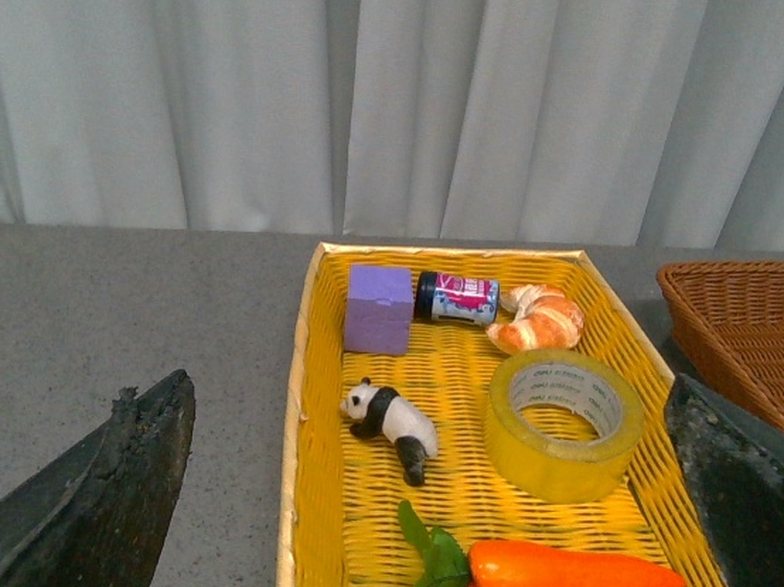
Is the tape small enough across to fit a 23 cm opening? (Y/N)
Y
